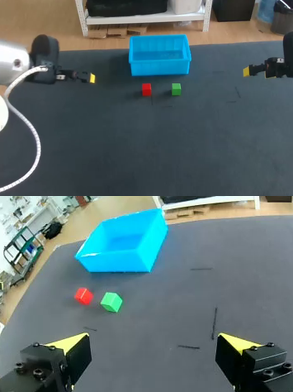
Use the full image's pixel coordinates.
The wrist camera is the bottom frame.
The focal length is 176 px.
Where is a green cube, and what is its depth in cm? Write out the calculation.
Pixel: (111, 302)
Endpoints: (103, 296), (121, 307)
Size in the image = √((121 − 103)² + (307 − 296)²) = 21 px
Real size ≈ 4.5 cm
Distance from the camera = focal length × real size / size in the image = 176 × 4.5 / 21 = 37.7 cm
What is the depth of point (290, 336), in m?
0.20
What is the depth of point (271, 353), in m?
0.06
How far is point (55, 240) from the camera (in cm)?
332.0
